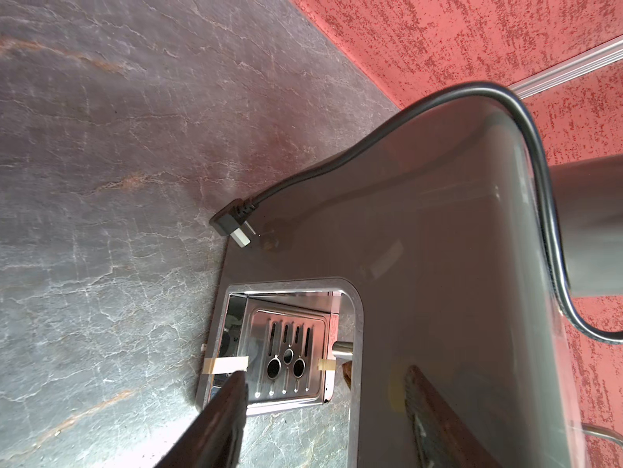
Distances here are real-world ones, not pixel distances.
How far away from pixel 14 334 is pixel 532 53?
0.93 metres

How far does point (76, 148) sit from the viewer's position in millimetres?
225

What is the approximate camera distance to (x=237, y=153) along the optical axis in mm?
331

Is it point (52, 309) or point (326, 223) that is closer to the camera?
point (326, 223)

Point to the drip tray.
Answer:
[292, 366]

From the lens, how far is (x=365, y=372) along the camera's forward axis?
13.5cm

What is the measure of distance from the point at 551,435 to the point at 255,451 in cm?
29.6

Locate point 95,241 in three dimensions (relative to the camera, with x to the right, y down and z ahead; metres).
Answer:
(-0.176, 0.006, 0.225)

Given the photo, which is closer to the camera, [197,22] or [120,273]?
[120,273]

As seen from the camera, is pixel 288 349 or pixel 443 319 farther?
pixel 288 349

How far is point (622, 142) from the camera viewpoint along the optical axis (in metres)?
0.53

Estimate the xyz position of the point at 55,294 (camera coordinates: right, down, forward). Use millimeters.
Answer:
(-189, 42, 206)

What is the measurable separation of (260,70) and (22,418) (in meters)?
0.40

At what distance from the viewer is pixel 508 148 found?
0.12m

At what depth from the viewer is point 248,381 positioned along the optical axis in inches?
10.33

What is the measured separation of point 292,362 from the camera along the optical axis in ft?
0.99

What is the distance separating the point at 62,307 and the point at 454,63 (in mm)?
786

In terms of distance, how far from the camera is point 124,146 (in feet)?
0.81
